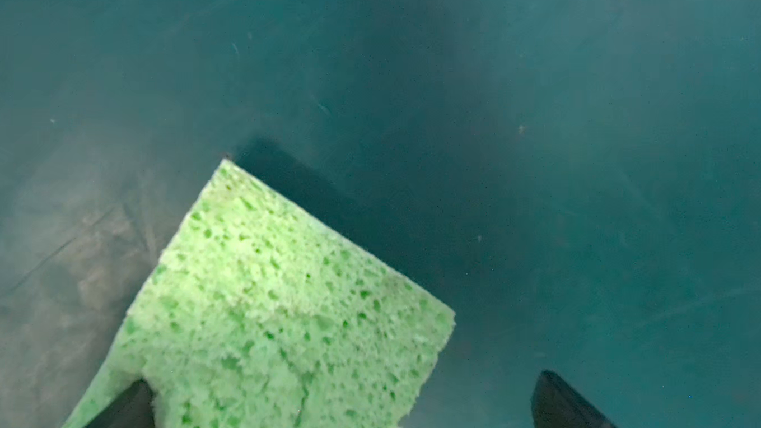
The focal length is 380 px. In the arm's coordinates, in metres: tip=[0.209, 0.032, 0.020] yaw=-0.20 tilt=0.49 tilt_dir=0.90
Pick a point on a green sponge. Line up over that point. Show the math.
Green sponge: pixel (281, 341)
Going straight down, the gripper lands at: (343, 397)
Error right in the image ≈ -0.016 m
Error up in the image ≈ 0.017 m
Image right, in the arm's axes = (cos(yaw), sin(yaw)) = (cos(-0.20), sin(-0.20)) = (0.980, -0.199)
Image up, in the arm's axes = (-sin(yaw), cos(yaw)) = (0.199, 0.980)
Move = error right × image right + error up × image up = -0.016 × (0.980, -0.199) + 0.017 × (0.199, 0.980) = (-0.012, 0.020) m
Goal = tip + move = (0.209, 0.032) + (-0.012, 0.020) = (0.197, 0.052) m
Distance to move = √((-0.012)² + 0.020²) = 0.023 m
Lined up already (within 0.02 m)? 0.023 ≥ 0.02, so no
